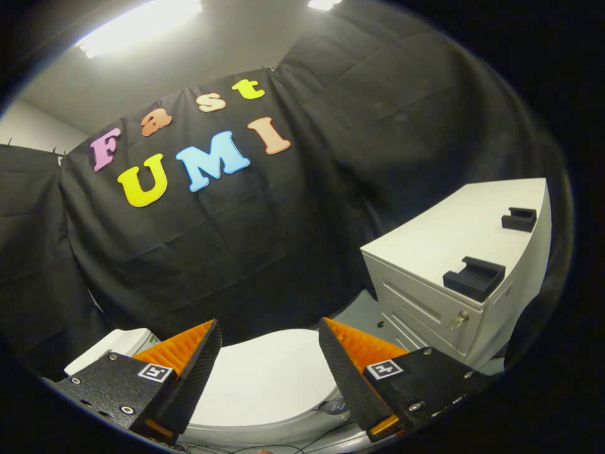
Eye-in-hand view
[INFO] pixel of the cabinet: (x=449, y=251)
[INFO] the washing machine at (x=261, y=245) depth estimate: not in the image
